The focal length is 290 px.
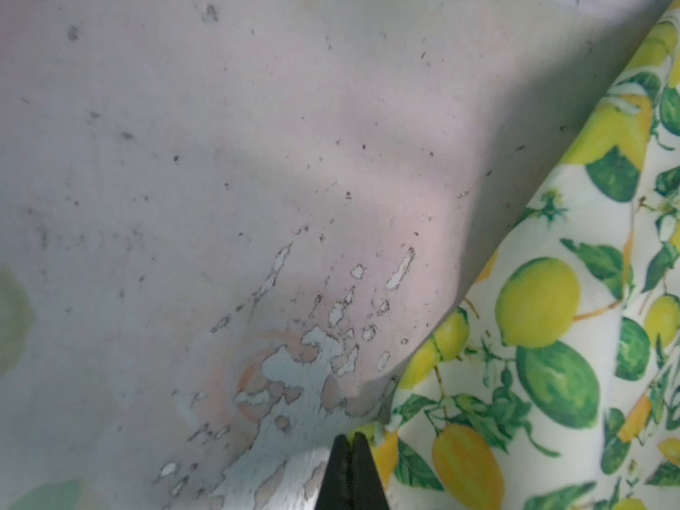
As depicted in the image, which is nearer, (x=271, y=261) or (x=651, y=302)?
(x=271, y=261)

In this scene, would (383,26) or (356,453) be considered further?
(383,26)

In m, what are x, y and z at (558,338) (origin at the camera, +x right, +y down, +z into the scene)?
(0.061, 0.022, 0.077)

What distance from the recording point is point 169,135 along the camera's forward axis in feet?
0.29

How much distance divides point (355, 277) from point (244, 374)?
0.05m

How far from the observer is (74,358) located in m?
0.09

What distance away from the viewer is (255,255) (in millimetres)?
94

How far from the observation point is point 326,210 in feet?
0.32

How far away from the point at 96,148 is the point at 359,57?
0.271ft

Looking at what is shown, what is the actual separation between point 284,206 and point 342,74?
4.5 cm

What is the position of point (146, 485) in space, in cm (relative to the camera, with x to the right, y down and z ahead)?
(-5.9, 6.6, 8.9)

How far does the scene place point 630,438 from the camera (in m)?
0.12

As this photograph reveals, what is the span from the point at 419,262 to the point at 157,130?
0.298 ft

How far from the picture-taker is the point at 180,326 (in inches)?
3.53

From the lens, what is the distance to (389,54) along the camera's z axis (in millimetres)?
100

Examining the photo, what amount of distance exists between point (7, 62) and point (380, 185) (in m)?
0.10

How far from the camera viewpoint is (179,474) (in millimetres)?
90

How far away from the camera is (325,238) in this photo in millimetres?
98

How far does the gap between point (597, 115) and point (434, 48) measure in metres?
0.06

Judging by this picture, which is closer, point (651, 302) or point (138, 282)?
point (138, 282)

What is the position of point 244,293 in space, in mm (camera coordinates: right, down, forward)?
(-30, 12, 93)
